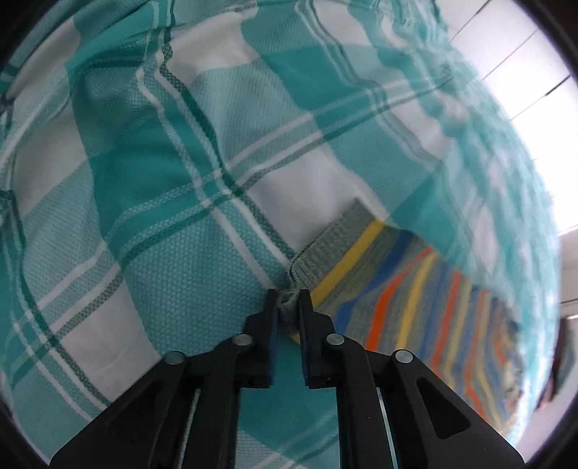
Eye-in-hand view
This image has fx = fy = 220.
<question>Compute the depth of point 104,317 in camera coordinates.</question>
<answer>9.0 centimeters</answer>
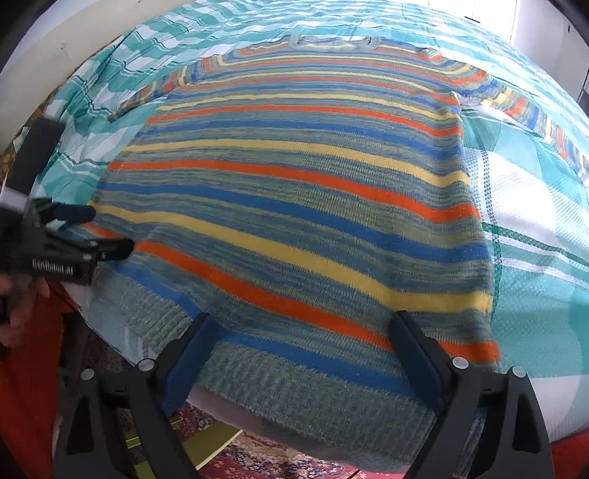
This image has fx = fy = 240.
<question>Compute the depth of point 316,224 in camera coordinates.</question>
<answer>12.4 centimeters</answer>
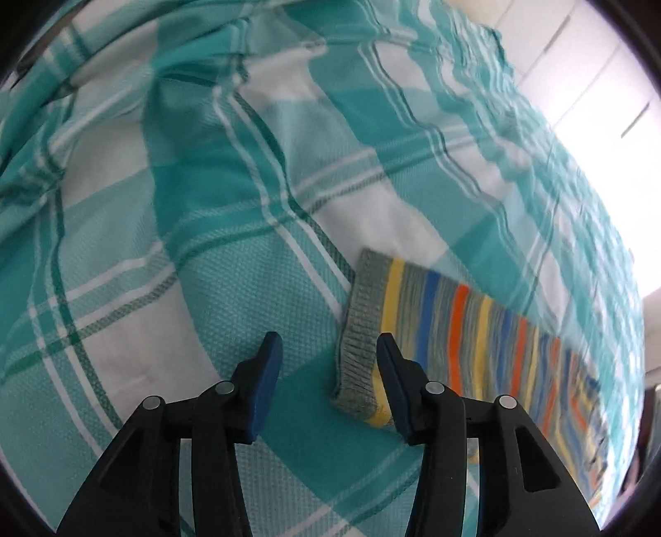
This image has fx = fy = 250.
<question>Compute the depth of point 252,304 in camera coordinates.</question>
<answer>12.3 centimeters</answer>
